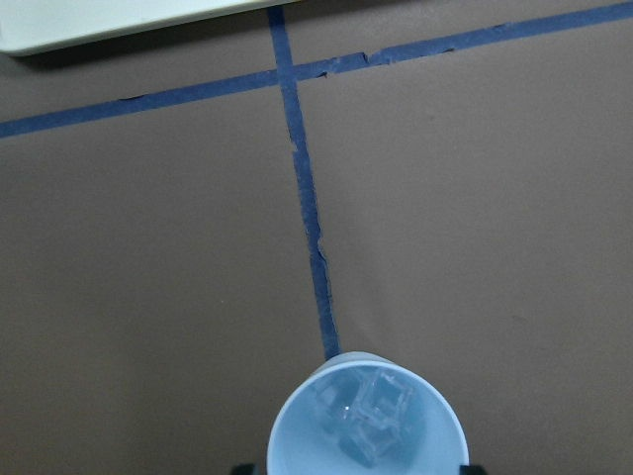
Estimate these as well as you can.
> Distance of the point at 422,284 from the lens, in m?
roughly 0.260 m
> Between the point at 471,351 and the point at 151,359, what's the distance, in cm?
roughly 18.3 cm
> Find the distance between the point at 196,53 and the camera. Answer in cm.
roughly 27.7 cm
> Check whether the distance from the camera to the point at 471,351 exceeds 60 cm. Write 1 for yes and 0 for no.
0
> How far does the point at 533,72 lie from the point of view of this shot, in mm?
roughly 266 mm
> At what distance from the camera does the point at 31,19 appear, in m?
roughly 0.282 m
